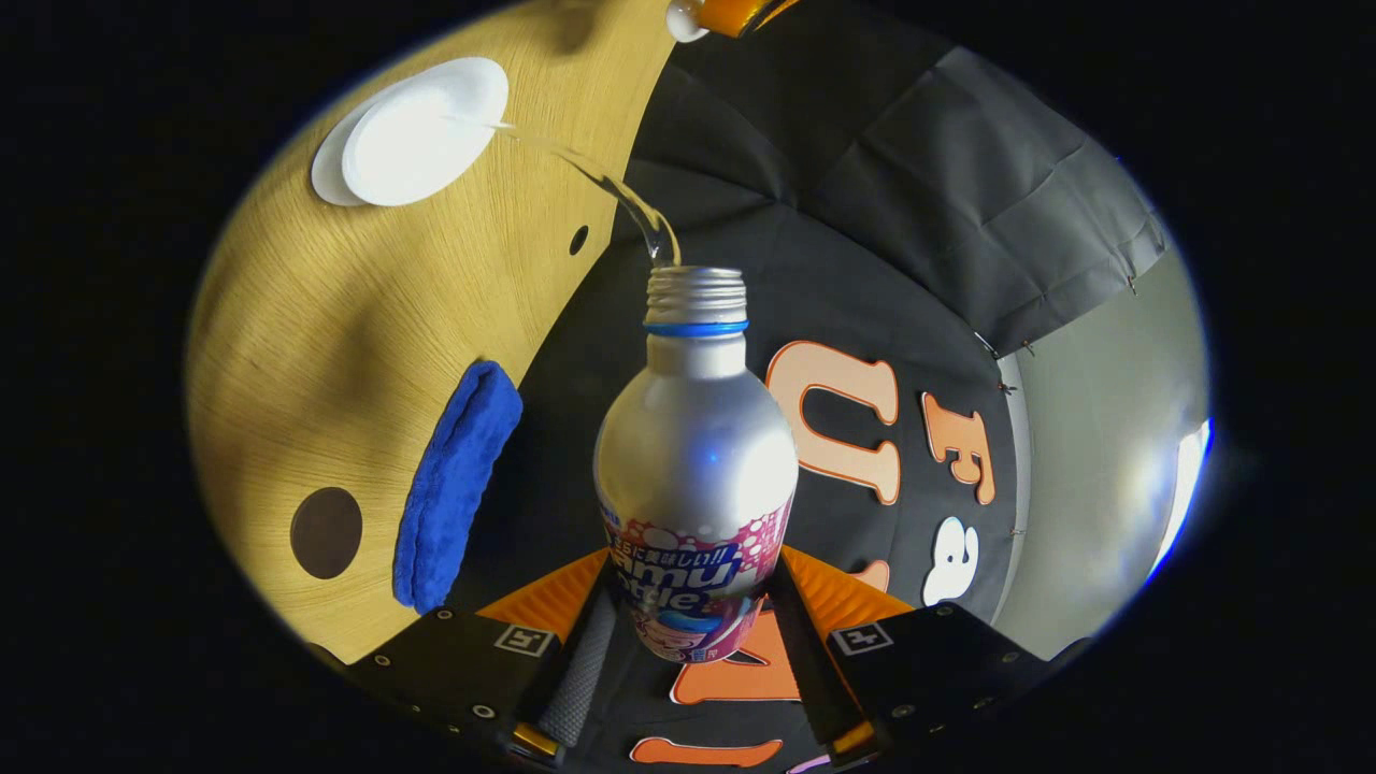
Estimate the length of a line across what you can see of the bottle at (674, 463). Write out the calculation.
Physical span ≈ 5.8 cm
Opposite edges: (595, 463), (797, 463)
Apparent span = 797 - 595 = 202 px
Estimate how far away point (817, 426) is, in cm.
54.8
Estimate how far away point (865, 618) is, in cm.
7.4
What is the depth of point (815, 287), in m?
0.674
